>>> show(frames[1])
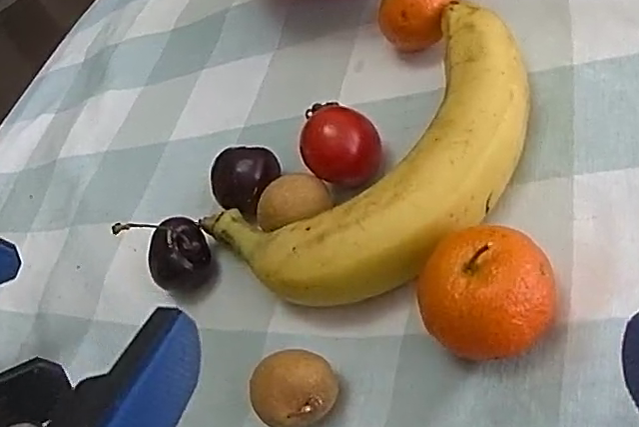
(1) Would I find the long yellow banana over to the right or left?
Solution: right
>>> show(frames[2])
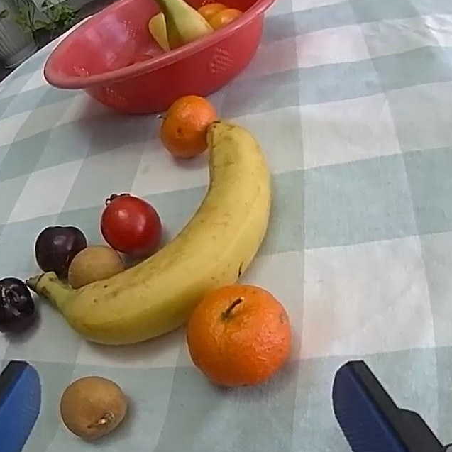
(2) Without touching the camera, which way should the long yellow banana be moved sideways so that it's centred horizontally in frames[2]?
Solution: right
